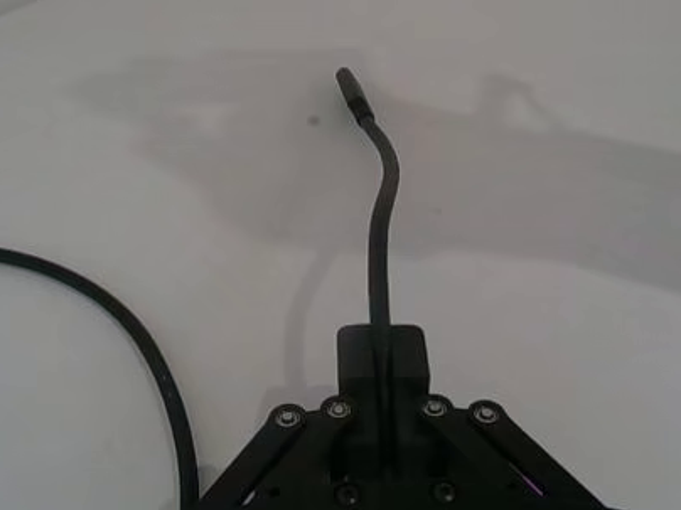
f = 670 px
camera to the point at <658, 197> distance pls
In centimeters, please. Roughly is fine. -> 24 cm.
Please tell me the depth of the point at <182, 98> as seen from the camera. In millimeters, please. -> 264 mm.
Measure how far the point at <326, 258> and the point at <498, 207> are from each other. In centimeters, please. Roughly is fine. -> 6 cm.
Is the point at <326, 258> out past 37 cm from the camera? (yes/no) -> No.
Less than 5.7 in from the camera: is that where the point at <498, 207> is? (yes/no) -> No.
